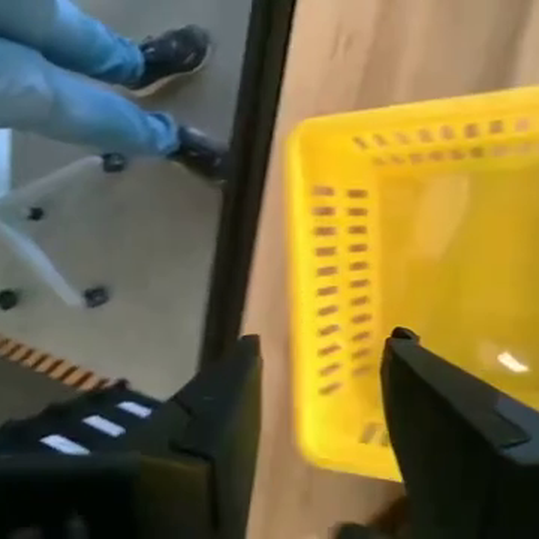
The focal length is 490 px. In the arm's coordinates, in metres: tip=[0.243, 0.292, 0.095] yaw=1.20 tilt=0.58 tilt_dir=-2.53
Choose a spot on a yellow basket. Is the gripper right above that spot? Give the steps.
Yellow basket: at (520, 217)
Spot straight below the gripper: (425, 305)
Error right in the picture ≈ 0.034 m
Error up in the picture ≈ 0.036 m
Picture right, in the arm's axes = (cos(yaw), sin(yaw)) = (cos(1.20), sin(1.20)) = (0.362, 0.932)
Picture up, in the arm's axes = (-sin(yaw), cos(yaw)) = (-0.932, 0.362)
Move = error right · picture right + error up · picture up = 0.034 · (0.362, 0.932) + 0.036 · (-0.932, 0.362) = (-0.021, 0.045) m
Target = tip + move = (0.243, 0.292) + (-0.021, 0.045) = (0.222, 0.337) m
Distance to move = √((-0.021)² + 0.045²) = 0.050 m
Lined up (within 0.02 m)? 0.050 ≥ 0.02, so no
